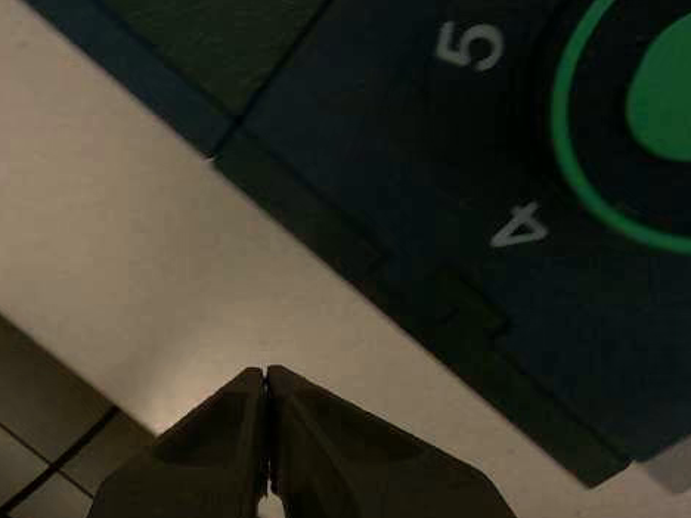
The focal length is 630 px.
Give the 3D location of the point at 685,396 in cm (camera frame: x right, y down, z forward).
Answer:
(5.9, 2.4, 12.2)

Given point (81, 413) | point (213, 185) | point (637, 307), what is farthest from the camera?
point (81, 413)

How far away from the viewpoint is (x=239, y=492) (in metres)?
0.078

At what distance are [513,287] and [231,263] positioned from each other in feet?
0.418

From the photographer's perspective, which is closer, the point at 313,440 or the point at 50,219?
the point at 313,440

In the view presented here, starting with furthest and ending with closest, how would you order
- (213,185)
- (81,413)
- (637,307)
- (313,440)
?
(81,413) > (213,185) > (637,307) > (313,440)

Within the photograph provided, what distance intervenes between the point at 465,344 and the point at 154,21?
0.275ft

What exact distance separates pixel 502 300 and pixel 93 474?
365mm

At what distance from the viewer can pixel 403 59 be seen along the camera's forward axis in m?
0.109

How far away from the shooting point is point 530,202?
114 millimetres

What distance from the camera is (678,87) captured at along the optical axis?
0.286ft

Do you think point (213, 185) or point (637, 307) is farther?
point (213, 185)

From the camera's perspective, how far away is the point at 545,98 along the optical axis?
92mm

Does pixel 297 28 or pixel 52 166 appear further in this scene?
pixel 52 166

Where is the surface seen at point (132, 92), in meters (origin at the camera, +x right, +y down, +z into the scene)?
(-0.041, -0.032, 0.117)

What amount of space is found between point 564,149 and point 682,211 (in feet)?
0.057

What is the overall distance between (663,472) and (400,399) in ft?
0.371

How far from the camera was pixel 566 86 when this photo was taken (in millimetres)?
88

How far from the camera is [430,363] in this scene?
0.745ft

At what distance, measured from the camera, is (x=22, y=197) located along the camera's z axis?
22.8 centimetres

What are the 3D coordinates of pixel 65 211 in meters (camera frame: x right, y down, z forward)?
(-0.108, -0.019, 0.228)

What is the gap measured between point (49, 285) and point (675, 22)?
227 millimetres

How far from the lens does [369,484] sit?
0.270ft
